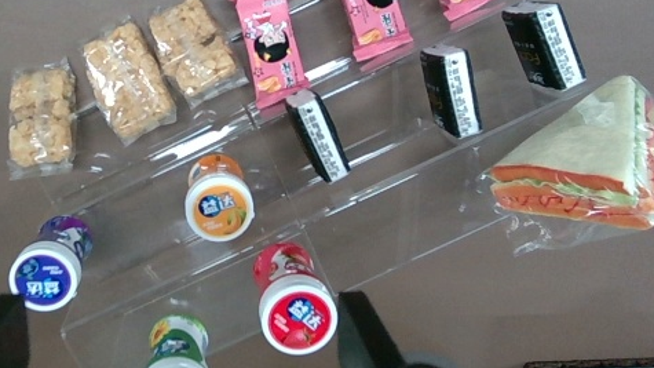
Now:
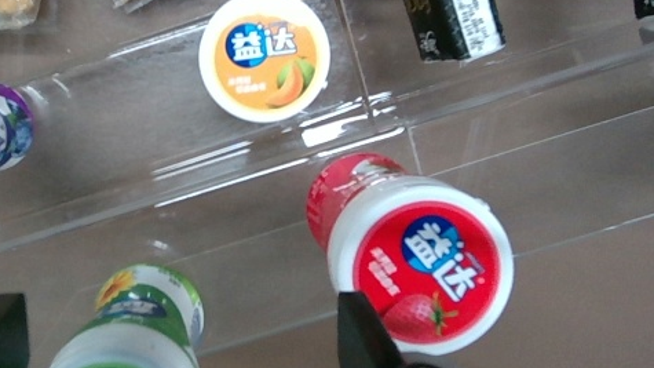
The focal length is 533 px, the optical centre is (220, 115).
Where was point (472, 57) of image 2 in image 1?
[333, 180]
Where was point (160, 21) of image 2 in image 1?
[152, 138]
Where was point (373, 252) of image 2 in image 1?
[275, 315]
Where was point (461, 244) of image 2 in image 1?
[313, 307]
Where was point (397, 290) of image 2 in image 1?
[288, 329]
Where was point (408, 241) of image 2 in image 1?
[290, 309]
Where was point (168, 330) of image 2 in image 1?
[191, 355]
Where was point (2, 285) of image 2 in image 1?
[96, 335]
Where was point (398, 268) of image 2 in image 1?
[287, 320]
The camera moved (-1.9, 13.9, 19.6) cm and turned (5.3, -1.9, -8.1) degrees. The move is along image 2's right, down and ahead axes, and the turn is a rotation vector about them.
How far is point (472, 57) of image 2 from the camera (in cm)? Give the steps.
Same point in image 1: (333, 180)
Lens distortion: small
Without the rotation = (333, 180) rotated by (-5.3, 1.9, 8.1) degrees = (340, 248)
Shift in y = 248 - 57 = 191 px
Pixels from centre = 248 - 115 = 133 px
Depth = (focal length * move down - pixels from centre * move ahead) / shift = (533 * 13.9 - 133 * 19.6) / 191 = (7408.7 - 2606.8) / 191 = 4801.9 / 191 = 25.1 cm
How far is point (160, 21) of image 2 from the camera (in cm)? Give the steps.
Same point in image 1: (152, 138)
Lens distortion: small
Without the rotation = (152, 138) rotated by (-5.3, 1.9, 8.1) degrees = (163, 179)
Shift in y = 179 - 21 = 158 px
Pixels from centre = 179 - 115 = 64 px
Depth = (focal length * move down - pixels from centre * move ahead) / shift = (533 * 13.9 - 64 * 19.6) / 158 = (7408.7 - 1254.4) / 158 = 6154.3 / 158 = 39.0 cm
